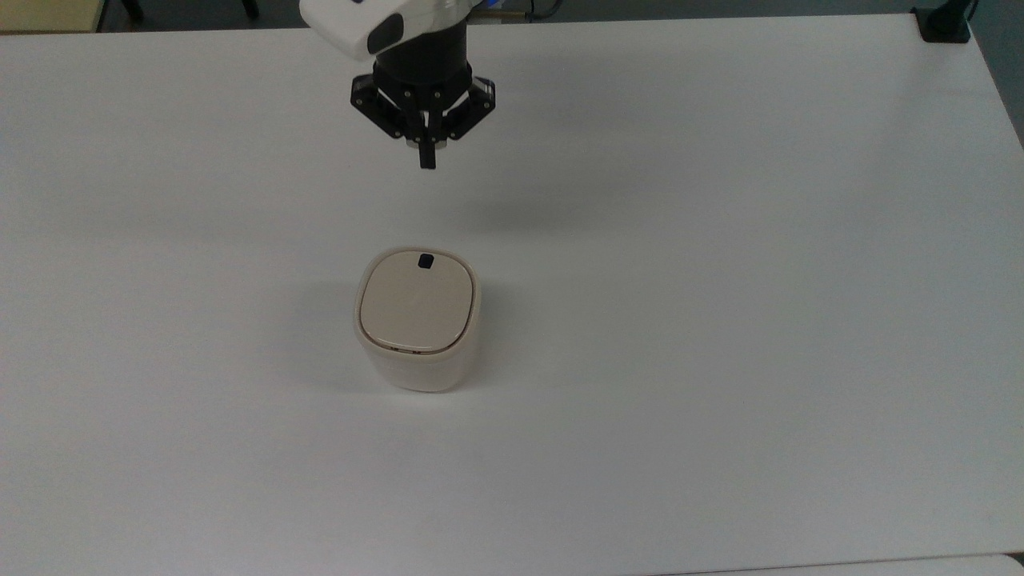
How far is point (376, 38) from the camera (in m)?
0.488
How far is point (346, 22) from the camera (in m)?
0.478
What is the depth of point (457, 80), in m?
0.595
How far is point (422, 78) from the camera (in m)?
0.559
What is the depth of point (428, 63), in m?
0.549
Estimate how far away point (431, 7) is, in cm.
49.8
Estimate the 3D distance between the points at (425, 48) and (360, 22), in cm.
6.9
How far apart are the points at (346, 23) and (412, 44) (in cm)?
6.5
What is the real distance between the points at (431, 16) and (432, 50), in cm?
3.7
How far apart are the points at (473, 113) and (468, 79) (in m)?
0.035
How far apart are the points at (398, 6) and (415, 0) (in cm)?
1.3
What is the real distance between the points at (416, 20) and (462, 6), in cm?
3.9
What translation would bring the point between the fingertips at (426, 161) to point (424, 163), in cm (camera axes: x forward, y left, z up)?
-1.1, 0.1, -0.4
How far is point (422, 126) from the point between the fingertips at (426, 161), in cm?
4.6
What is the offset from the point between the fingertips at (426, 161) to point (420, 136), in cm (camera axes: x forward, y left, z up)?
-4.6, 0.0, 1.4
